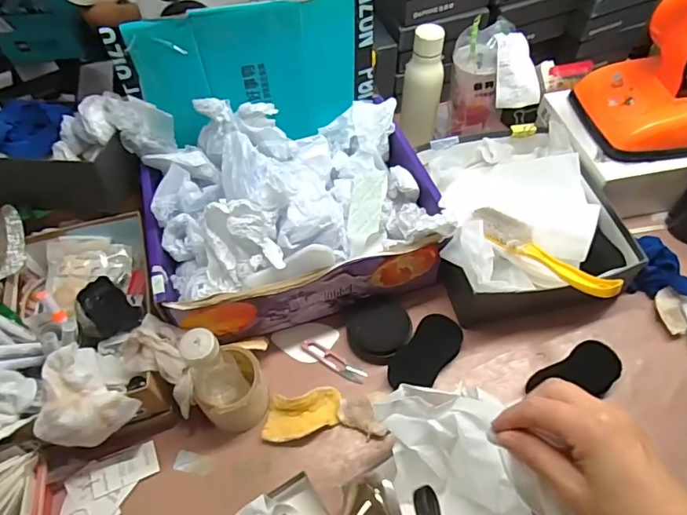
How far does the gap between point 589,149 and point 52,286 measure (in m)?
0.852

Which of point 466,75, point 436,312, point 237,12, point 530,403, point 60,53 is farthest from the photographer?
point 60,53

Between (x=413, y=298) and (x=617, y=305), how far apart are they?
0.313 metres

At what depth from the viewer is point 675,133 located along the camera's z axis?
0.747m

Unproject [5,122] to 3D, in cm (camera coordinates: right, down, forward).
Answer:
(-46.3, -18.5, 68.0)

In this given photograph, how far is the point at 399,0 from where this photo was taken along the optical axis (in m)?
0.851

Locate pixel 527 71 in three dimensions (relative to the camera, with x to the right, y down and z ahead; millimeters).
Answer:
(301, -305, 810)

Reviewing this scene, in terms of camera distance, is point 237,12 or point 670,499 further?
point 237,12

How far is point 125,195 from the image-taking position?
77.5 centimetres

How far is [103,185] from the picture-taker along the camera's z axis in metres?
0.698

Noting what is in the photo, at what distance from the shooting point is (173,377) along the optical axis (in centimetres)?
60.3

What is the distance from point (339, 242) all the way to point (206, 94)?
289mm

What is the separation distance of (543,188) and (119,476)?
2.436 feet

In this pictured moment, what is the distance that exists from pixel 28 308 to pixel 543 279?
2.424 feet

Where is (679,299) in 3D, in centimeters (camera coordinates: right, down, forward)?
(49.4, 6.2, 72.7)

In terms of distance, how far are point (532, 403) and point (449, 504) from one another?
1.036 feet

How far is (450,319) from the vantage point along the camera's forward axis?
718mm

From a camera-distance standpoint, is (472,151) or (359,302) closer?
(359,302)

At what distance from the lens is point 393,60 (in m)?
0.931

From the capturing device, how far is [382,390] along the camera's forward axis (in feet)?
2.192

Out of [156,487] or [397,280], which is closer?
[156,487]

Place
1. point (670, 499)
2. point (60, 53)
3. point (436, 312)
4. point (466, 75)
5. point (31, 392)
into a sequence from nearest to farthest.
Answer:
point (670, 499) < point (31, 392) < point (436, 312) < point (466, 75) < point (60, 53)

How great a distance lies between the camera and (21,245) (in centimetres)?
71.8
